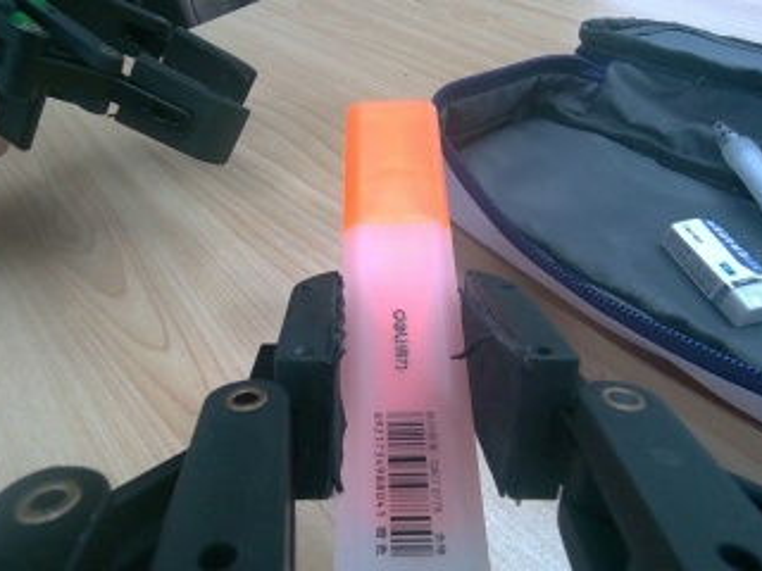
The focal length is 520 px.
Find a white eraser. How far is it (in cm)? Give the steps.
Pixel: (732, 279)
Opposite edges: (705, 295), (747, 253)
Apparent size = √((747 - 705)² + (295 - 253)²) = 59 px
True size ≈ 2.1 cm
Distance from the camera = focal length × true size / apparent size = 520 × 2.1 / 59 = 18.5 cm
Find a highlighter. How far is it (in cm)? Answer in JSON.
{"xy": [410, 526], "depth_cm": 7.1}
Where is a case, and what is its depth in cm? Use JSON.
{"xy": [584, 162], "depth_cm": 23.3}
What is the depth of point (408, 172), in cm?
10.1
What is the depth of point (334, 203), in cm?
24.4
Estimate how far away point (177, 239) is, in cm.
23.8
